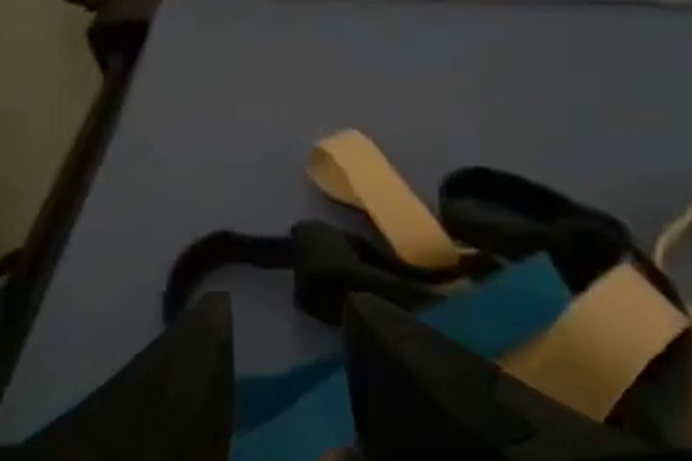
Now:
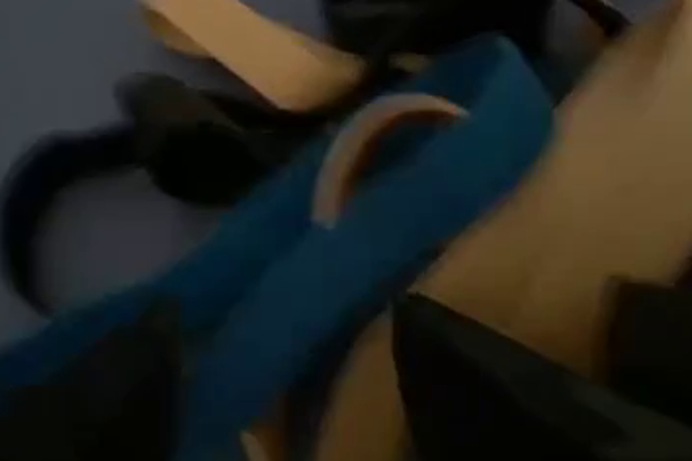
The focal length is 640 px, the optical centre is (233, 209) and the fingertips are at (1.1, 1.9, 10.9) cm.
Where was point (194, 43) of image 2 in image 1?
[352, 192]
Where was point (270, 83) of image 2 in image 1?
[400, 237]
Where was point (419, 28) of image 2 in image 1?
[516, 245]
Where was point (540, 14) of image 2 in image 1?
[609, 265]
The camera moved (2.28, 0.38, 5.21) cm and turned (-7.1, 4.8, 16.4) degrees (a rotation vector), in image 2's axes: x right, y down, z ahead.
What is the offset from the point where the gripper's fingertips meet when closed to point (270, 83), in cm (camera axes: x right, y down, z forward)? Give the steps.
Match in image 1: (400, 237)
Lens distortion: small
With the camera's turn undone = (400, 237) rotated by (7.1, -4.8, -16.4) degrees = (335, 119)
Disparity in x = 335 - 270 = 65 px
Pixels from centre = 335 - 233 = 102 px
Depth = (focal length * move right - pixels from centre * move ahead) / disparity = (640 * 2.28 - 102 * 5.21) / 65 = (1459.2 - 531.42) / 65 = 927.78 / 65 = 14.3 cm
Right of the camera = (x - centre x) * depth / focal length = (270 - 233) * 14.3 / 640 = 0.8 cm
Down from the camera = (y - centre y) * depth / focal length = (83 - 209) * 14.3 / 640 = -2.8 cm
Offset = (right, down, depth) - fingertips = (0.8, -2.8, 14.3) - (1.1, 1.9, 10.9) = (-0.3, -4.7, 3.4) cm
Between the fingers? no
